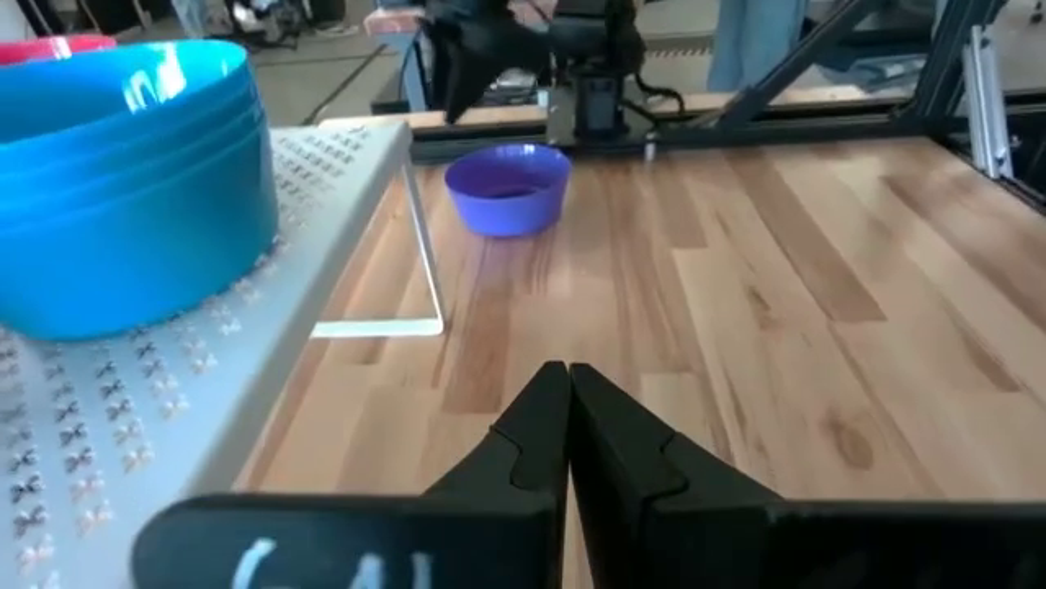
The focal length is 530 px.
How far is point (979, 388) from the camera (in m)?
0.32
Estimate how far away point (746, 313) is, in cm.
38.7
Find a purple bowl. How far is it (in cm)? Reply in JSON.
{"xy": [507, 180], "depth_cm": 54.3}
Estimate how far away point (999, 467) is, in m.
0.28
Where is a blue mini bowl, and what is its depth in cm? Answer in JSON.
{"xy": [62, 193], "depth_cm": 13.7}
